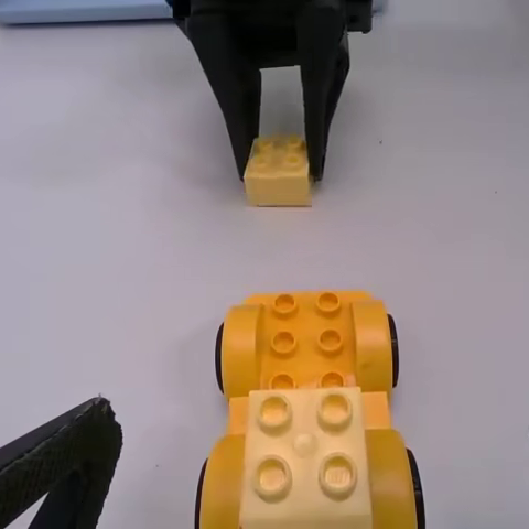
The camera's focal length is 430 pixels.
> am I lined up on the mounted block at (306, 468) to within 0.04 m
Yes.
